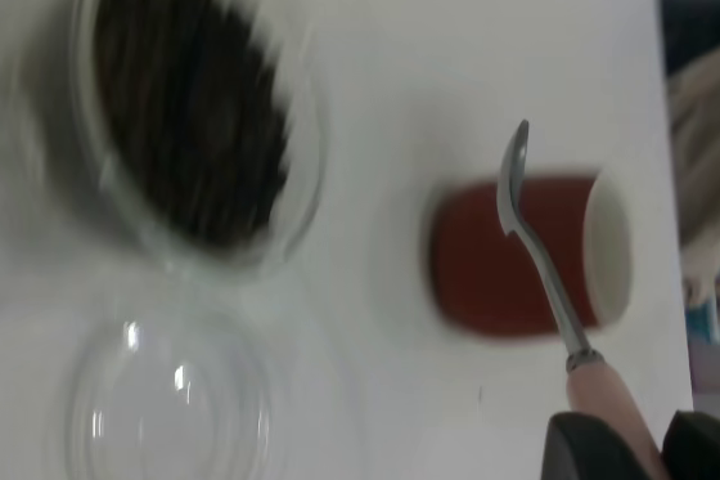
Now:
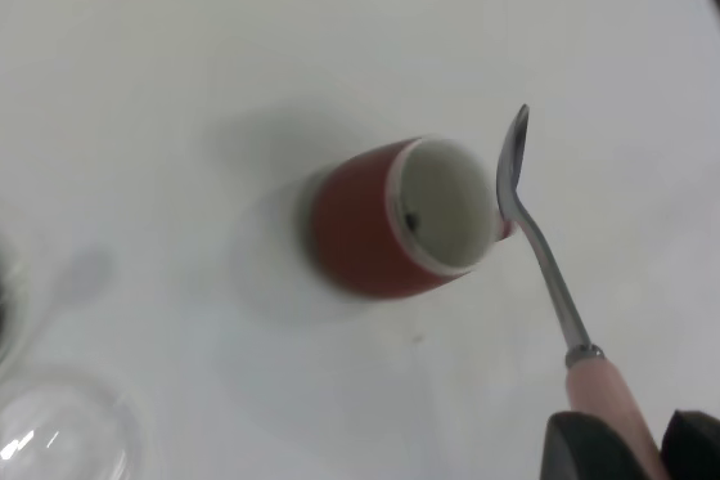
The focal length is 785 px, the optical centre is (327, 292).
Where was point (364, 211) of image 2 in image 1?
[552, 234]
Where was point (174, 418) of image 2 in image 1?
[303, 406]
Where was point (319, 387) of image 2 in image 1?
[416, 416]
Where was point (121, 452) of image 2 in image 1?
[254, 430]
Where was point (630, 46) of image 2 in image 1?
[629, 184]
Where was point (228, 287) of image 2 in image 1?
[368, 275]
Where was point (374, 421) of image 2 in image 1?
[448, 470]
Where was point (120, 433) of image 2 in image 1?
[257, 405]
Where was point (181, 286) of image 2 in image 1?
[333, 256]
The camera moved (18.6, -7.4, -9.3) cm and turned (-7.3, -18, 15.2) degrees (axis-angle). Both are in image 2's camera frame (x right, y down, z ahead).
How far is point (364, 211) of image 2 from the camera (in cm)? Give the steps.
In image 1: (552, 234)
Lens distortion: small
Corrected for the turn = (552, 234) rotated by (7.3, 18, -15.2) degrees = (819, 10)
Shift in x = 819 - 364 = 455 px
Pixels from centre = 819 - 327 = 492 px
Depth = (focal length * move right - pixels from centre * move ahead) / shift = (785 * 18.6 - 492 * (-9.3)) / 455 = (14601 - (-4575.6)) / 455 = 19176.6 / 455 = 42.1 cm
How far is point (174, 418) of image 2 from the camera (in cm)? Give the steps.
In image 1: (303, 406)
Lens distortion: small
Corrected for the turn = (303, 406) rotated by (7.3, 18, -15.2) degrees = (571, 277)
Shift in x = 571 - 174 = 397 px
Pixels from centre = 571 - 327 = 244 px
Depth = (focal length * move right - pixels from centre * move ahead) / shift = (785 * 18.6 - 244 * (-9.3)) / 397 = (14601 - (-2269.2)) / 397 = 16870.2 / 397 = 42.5 cm
